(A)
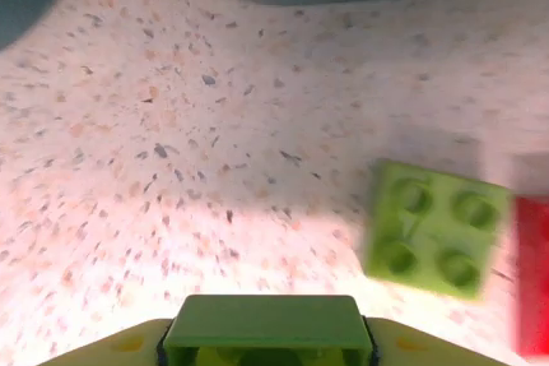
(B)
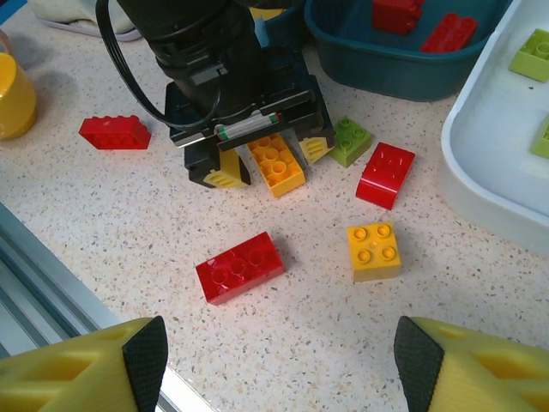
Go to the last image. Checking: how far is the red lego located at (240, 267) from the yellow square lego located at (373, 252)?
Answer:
roughly 0.100 m
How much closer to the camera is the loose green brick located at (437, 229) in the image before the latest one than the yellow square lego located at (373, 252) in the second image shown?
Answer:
0.098 m
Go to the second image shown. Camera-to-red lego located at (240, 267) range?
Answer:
roughly 0.259 m
